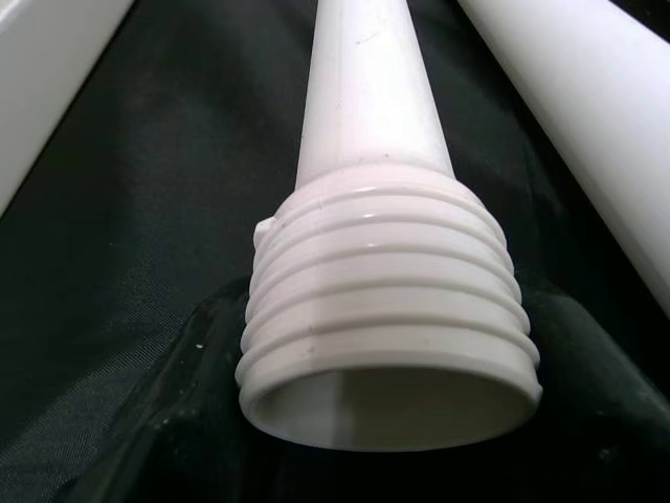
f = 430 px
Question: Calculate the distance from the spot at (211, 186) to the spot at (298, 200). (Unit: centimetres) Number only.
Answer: 7.1

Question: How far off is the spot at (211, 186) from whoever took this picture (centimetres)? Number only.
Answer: 13.2

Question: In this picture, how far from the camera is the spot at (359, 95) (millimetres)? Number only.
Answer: 92

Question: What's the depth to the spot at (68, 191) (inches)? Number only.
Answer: 5.1

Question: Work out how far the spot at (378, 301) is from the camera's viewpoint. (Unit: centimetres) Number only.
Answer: 5.5

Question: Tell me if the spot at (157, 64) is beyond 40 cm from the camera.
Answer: Nope.

